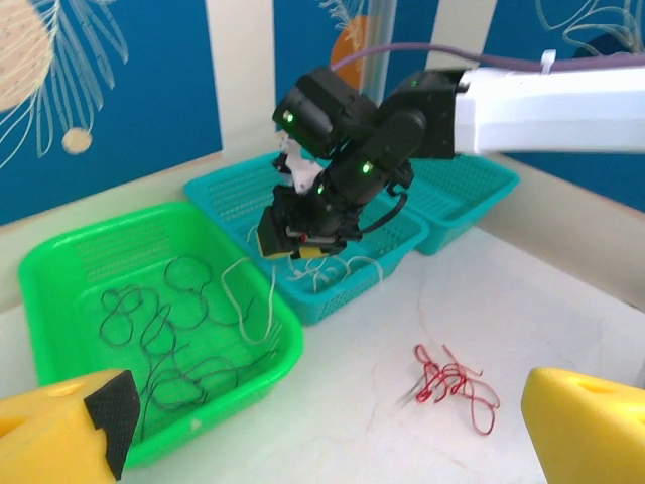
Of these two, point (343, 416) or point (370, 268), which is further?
point (370, 268)

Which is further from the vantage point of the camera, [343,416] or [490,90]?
[343,416]

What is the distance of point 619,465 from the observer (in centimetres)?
6.5

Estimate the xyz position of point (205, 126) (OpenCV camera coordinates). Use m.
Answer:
(-0.203, -0.197, 0.679)

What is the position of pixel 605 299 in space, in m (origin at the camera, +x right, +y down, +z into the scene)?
(0.476, 0.099, 0.662)

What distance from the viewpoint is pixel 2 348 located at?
20.91 inches

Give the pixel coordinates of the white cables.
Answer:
(333, 270)

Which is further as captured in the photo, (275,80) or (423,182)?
(423,182)

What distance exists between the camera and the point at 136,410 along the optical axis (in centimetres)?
9.6

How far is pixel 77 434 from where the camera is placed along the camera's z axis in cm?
7.4

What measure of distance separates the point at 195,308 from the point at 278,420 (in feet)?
0.71

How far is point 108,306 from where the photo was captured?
58.9 cm

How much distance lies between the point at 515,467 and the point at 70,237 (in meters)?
0.66

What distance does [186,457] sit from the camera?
17.34 inches

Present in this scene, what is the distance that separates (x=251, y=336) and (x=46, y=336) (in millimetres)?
241

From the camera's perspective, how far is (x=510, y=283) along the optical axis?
680 mm

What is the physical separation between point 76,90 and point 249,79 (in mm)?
279

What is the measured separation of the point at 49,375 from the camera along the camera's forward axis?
403mm
